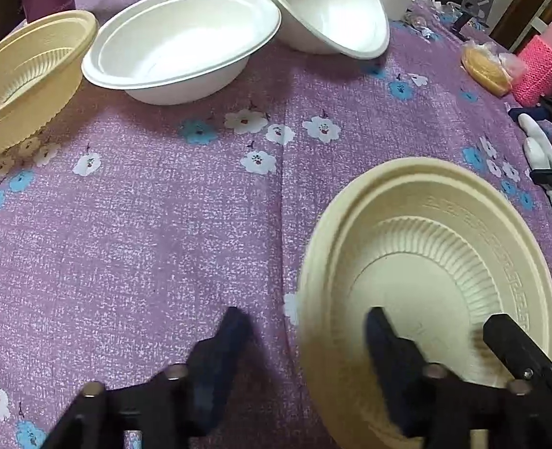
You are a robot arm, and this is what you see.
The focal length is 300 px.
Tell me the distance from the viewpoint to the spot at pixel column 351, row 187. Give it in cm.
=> 10.9 cm
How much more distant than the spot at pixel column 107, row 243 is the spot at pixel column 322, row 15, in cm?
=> 10.5 cm
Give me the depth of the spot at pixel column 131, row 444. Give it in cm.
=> 9.2 cm
